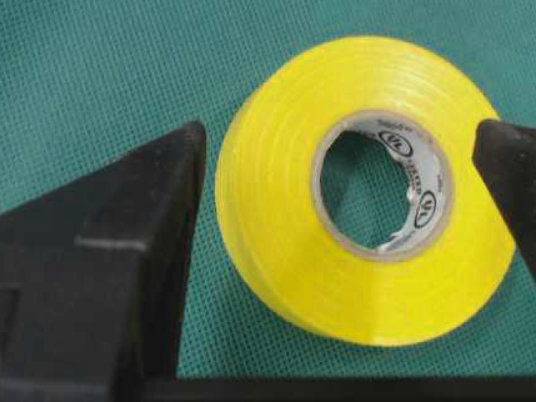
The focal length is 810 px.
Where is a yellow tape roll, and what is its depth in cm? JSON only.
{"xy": [401, 292], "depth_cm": 18.9}
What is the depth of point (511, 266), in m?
0.217
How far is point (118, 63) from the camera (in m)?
0.206
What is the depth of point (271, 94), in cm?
19.1
